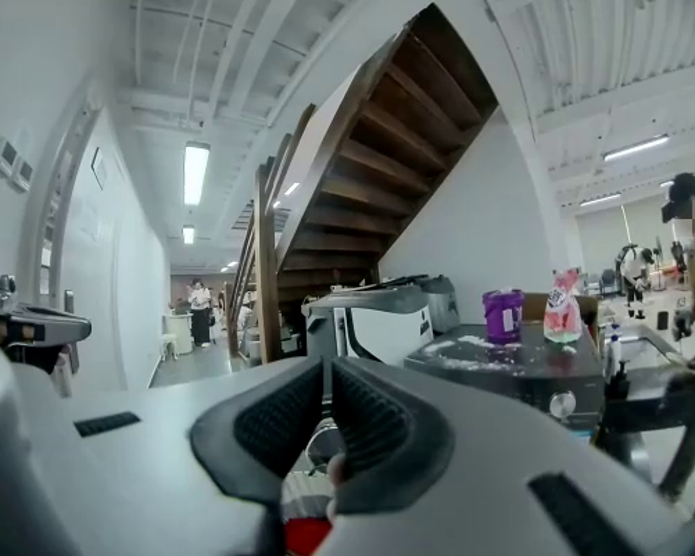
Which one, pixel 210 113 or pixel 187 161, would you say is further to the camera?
pixel 187 161

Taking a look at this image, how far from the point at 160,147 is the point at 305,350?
266.5cm

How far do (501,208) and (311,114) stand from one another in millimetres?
1663

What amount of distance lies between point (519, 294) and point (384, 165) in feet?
3.988

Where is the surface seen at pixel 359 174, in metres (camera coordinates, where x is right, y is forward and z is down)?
(0.102, 1.439, -0.770)

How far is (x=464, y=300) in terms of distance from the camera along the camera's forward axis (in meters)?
1.781

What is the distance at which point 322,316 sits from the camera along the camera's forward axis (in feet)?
3.735

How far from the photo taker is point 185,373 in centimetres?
235.6

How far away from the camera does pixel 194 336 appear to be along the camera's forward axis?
3.606 meters

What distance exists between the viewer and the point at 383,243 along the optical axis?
2.349 metres

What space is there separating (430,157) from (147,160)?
2.882 meters

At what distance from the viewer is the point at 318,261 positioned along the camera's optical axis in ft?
6.697

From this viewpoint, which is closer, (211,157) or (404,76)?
(404,76)

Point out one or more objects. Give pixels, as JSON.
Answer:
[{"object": "red clothing", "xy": [307, 538]}]

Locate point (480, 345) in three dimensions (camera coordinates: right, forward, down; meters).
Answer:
(0.484, 0.692, 0.253)

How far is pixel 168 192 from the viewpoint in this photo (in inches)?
85.63

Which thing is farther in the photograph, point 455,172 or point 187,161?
point 455,172

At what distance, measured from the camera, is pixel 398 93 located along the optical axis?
3.223ft
